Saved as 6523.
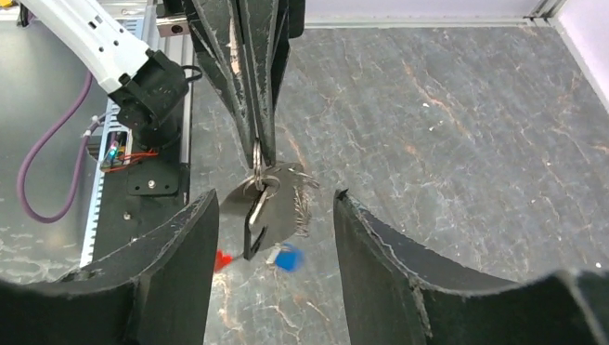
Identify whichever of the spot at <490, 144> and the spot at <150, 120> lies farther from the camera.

The spot at <490, 144>

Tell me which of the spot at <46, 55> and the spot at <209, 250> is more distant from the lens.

The spot at <46, 55>

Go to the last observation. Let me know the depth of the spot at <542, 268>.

Around 55.8 cm

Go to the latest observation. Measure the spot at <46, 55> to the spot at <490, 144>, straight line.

Around 73.6 cm

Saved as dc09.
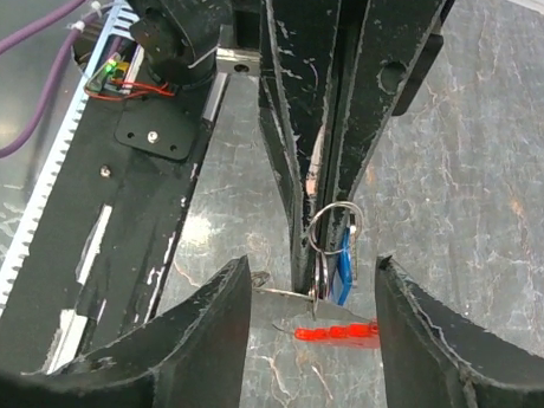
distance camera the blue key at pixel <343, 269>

Around 16.9 cm

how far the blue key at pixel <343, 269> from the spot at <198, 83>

Around 36.9 cm

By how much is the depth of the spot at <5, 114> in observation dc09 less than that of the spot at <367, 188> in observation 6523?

10.3 cm

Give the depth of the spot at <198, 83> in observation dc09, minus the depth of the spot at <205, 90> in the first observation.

-13.7 cm

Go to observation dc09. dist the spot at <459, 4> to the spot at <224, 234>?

Around 39.7 cm

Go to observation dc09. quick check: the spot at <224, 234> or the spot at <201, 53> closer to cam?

The spot at <201, 53>

